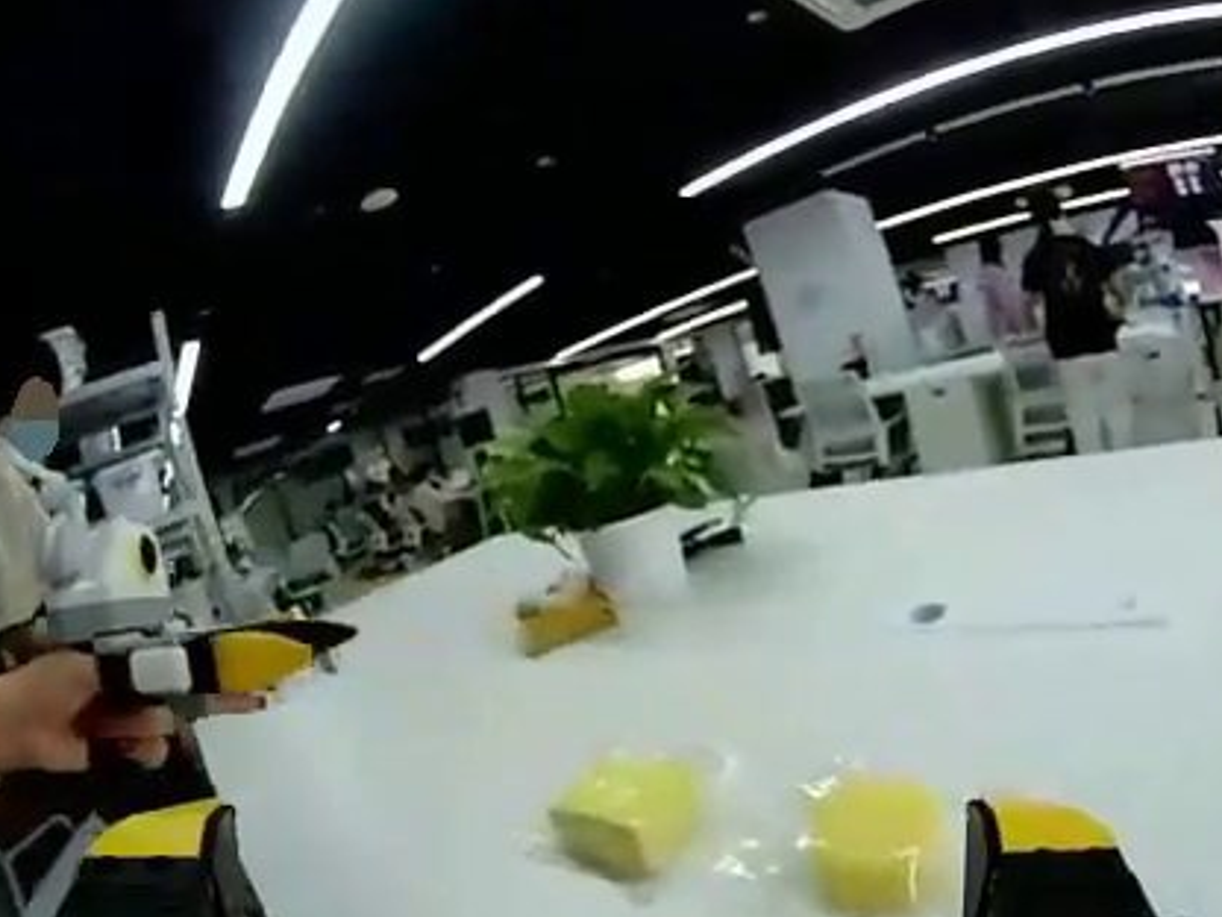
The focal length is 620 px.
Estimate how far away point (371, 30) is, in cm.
177.1
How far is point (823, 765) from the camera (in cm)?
39.8
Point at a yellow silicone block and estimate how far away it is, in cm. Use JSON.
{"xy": [627, 815], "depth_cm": 35.8}
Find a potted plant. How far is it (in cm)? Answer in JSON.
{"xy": [591, 477], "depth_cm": 78.6}
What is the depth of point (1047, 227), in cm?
192.6
